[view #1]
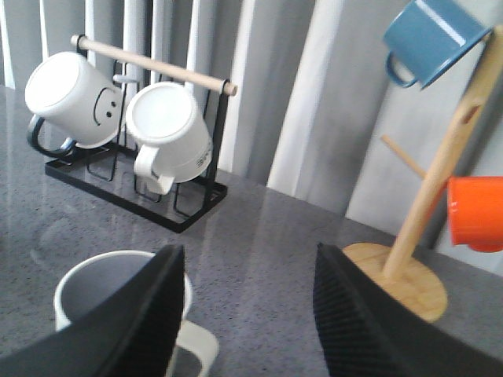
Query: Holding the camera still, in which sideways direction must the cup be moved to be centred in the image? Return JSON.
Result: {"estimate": "right"}
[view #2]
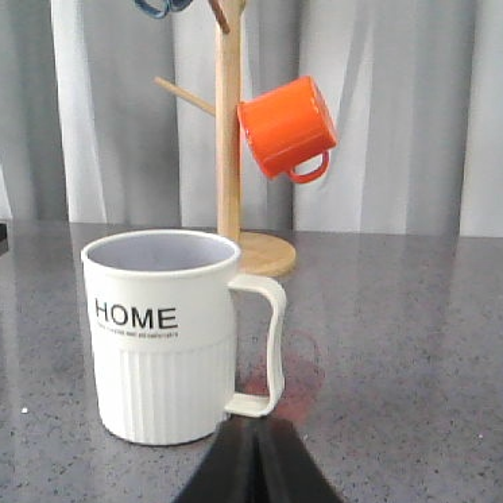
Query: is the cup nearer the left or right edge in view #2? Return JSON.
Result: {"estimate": "left"}
